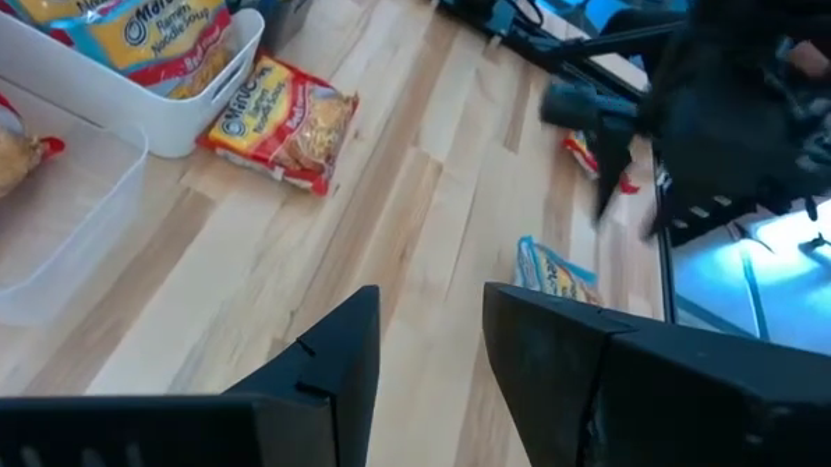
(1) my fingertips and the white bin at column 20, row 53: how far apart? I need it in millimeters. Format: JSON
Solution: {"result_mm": 380}
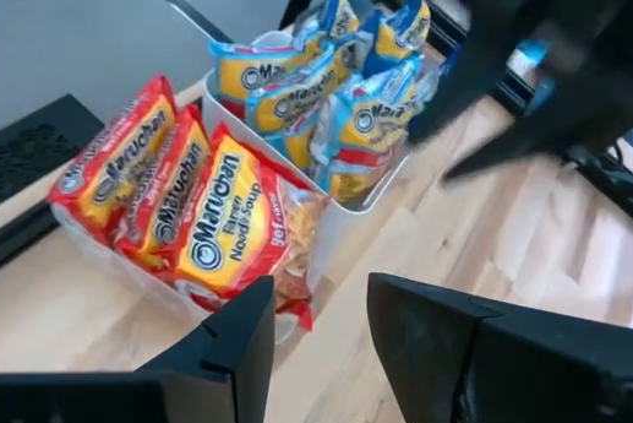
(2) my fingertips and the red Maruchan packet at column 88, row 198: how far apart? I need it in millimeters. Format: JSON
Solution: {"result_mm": 208}
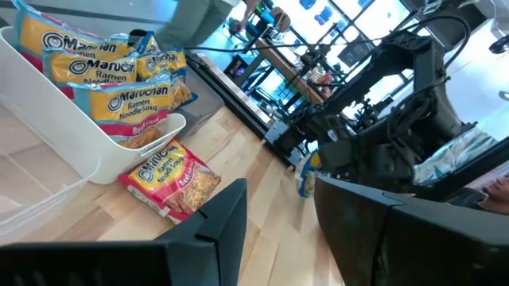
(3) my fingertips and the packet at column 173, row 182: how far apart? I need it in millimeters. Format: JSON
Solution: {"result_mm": 290}
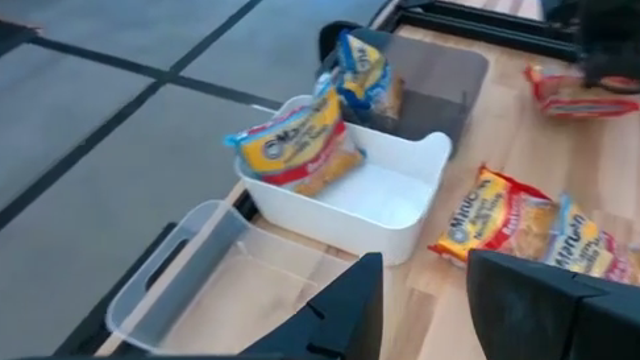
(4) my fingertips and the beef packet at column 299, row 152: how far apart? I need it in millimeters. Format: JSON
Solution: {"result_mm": 360}
